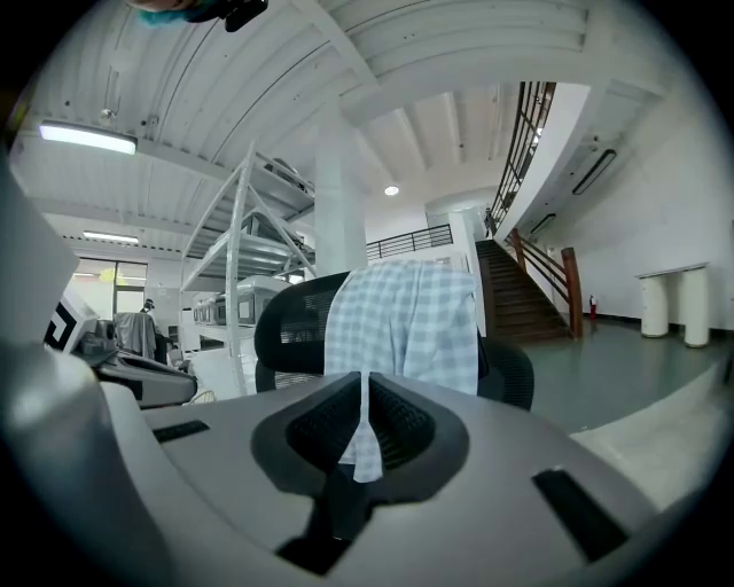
Find the distance between the shirt at (401, 327) and the camera. (in meters)
Roughly 0.20 meters.
depth of pixel (450, 169)
(in meters)
Depth: 4.96 meters.
Find the distance between pixel (443, 250) and the camera. (in meters)
5.12 meters from the camera.
Tell me which of pixel (449, 284) and pixel (468, 151) is more distant from the lens.
Pixel (468, 151) lies farther out.
Between pixel (225, 202) and pixel (491, 318), which is further from where the shot was taken?
Pixel (491, 318) is the farther one.
Please give distance of the shirt at (401, 327) from pixel (225, 202). (in meters)
Somewhere around 1.35 meters.
depth from camera for pixel (513, 236)
(in meters)
The depth is 3.31 meters.
How much distance lies between pixel (450, 169) and pixel (468, 151), point to point? (in meters)
~0.87 meters
